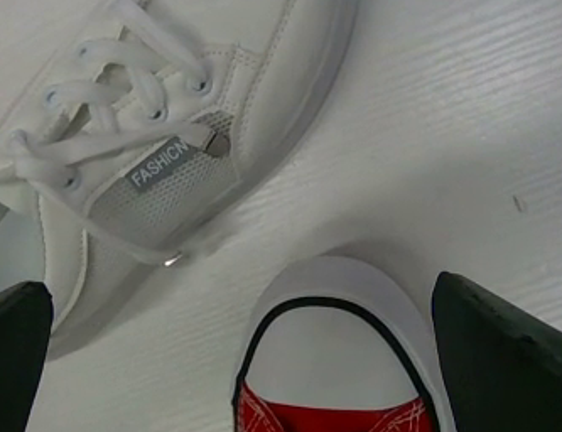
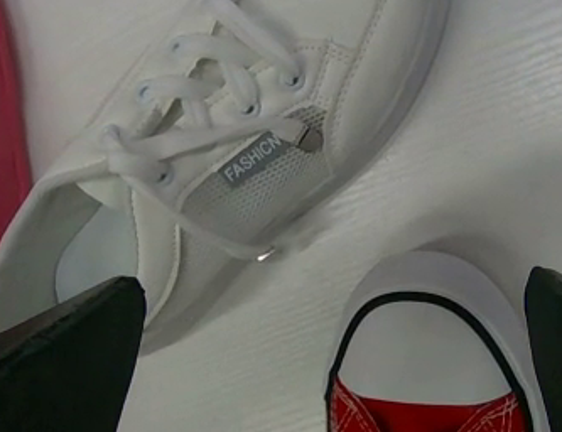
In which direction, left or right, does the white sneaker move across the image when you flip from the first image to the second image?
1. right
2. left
1
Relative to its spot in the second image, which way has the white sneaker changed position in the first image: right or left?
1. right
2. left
2
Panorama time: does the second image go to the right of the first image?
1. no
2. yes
1
